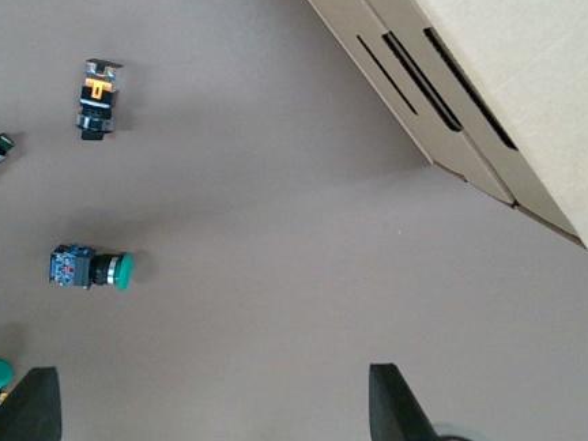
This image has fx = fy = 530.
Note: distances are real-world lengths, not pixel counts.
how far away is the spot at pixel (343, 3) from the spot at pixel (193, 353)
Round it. 41 cm.
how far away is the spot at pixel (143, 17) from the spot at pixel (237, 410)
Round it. 45 cm.
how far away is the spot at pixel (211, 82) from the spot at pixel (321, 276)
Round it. 24 cm.
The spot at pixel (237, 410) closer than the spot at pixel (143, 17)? No.
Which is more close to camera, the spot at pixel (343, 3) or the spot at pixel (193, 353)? The spot at pixel (343, 3).
